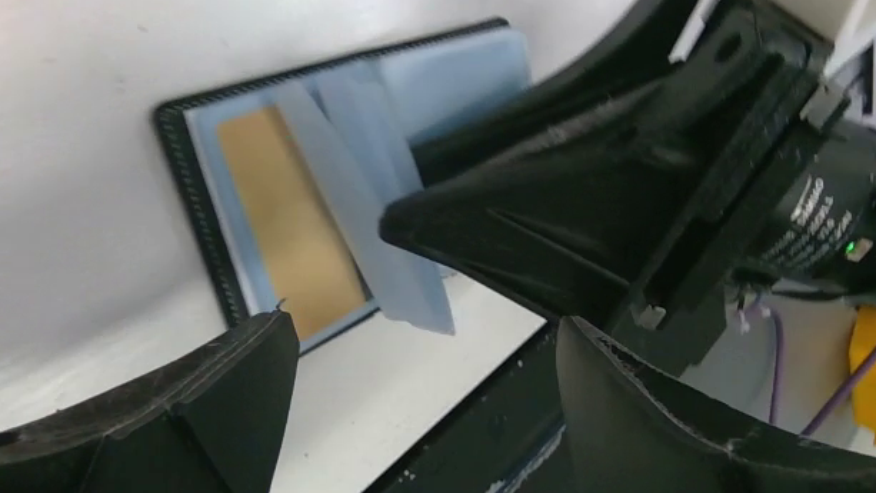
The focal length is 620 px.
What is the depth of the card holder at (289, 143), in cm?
23.2
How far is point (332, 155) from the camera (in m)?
0.219
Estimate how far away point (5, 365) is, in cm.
17.7
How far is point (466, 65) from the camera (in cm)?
25.6
